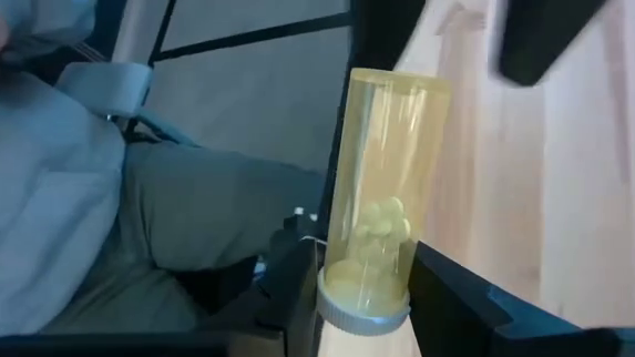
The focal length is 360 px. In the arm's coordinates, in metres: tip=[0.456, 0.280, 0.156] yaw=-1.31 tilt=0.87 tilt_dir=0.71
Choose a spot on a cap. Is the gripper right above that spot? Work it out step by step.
Cap: pixel (365, 291)
Going straight down, the gripper lands at: (368, 259)
Error right in the picture ≈ 0.004 m
Error up in the picture ≈ -0.011 m
Picture right, in the arm's axes = (cos(yaw), sin(yaw)) = (cos(-1.31), sin(-1.31)) = (0.258, -0.966)
Picture up, in the arm's axes = (-sin(yaw), cos(yaw)) = (0.966, 0.258)
Move = error right × picture right + error up × picture up = 0.004 × (0.258, -0.966) + (-0.011) × (0.966, 0.258) = (-0.010, -0.007) m
Target = tip + move = (0.456, 0.280) + (-0.010, -0.007) = (0.446, 0.273) m
Length of the move = √((-0.010)² + (-0.007)²) = 0.012 m
Lined up (within 0.02 m)? 0.012 < 0.02, so yes
